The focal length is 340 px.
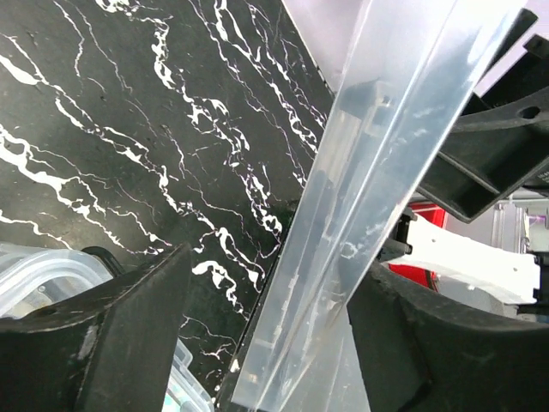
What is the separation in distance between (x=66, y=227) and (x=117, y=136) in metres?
0.089

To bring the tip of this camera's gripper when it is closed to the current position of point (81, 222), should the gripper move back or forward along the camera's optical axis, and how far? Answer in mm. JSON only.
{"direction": "forward", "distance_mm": 123}

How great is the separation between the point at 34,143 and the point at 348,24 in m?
0.475

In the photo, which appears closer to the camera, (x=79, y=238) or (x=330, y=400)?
(x=79, y=238)

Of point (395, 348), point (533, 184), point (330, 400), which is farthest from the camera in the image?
point (330, 400)

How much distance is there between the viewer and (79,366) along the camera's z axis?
6.0cm

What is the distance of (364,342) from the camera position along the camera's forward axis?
0.350ft

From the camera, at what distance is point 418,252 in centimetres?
42.3

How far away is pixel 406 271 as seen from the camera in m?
0.680

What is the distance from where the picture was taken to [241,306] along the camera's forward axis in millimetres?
416

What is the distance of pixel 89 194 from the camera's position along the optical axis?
277 millimetres

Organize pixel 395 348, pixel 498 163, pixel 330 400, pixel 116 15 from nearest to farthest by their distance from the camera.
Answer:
pixel 395 348
pixel 498 163
pixel 116 15
pixel 330 400

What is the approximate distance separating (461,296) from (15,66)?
0.700 meters

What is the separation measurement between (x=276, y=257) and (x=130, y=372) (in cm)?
39.3

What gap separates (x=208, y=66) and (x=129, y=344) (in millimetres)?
353

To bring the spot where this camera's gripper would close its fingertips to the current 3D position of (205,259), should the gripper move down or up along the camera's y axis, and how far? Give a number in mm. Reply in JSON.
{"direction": "down", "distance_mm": 38}

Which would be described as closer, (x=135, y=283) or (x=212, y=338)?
(x=135, y=283)

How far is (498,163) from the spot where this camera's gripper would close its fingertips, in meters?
0.140

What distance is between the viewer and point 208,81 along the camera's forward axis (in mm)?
376

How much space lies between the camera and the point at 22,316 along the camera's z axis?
0.466ft

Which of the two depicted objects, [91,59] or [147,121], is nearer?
[91,59]

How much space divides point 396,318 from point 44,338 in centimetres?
7.1

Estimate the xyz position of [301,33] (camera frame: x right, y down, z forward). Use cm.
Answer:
(5.6, -29.3, 56.0)

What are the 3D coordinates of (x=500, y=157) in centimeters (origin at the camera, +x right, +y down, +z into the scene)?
(12.7, -2.8, 18.2)

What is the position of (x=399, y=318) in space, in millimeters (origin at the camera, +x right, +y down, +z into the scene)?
(31, 26, 78)

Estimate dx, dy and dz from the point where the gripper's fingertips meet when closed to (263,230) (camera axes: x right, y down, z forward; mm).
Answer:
(-4, 11, 300)

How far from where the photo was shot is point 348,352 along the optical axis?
64.9 centimetres
